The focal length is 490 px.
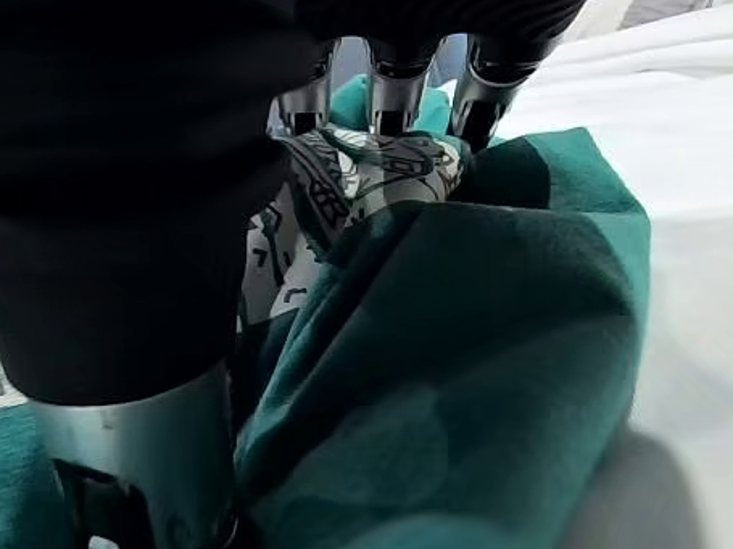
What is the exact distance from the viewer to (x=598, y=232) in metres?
0.074

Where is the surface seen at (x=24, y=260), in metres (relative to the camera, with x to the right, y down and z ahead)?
(-0.036, -0.002, 0.049)

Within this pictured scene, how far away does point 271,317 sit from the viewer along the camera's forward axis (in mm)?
90

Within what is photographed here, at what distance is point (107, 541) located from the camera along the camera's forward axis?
5.3 cm

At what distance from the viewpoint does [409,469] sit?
0.061 meters

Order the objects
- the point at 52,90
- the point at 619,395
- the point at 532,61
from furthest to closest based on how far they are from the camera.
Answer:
the point at 532,61
the point at 619,395
the point at 52,90

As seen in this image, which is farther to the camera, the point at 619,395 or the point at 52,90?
the point at 619,395

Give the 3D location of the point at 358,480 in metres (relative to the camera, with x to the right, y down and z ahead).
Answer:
(-0.001, 0.026, 0.060)

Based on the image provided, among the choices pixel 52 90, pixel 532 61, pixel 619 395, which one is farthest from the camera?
pixel 532 61

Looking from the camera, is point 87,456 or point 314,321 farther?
point 314,321

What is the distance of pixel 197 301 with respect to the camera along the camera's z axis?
6.0cm

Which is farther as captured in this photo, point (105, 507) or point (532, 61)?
point (532, 61)

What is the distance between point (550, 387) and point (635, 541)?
3.2cm

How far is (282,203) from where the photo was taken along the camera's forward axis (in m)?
0.111

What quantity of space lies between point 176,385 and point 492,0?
0.065m

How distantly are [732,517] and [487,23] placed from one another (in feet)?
0.255

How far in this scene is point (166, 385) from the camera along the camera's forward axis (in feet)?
0.201

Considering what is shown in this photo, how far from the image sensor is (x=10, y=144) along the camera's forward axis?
4.4 centimetres

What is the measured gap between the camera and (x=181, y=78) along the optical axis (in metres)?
0.045

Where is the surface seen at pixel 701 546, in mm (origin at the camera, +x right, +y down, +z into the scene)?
(45, 37, 67)
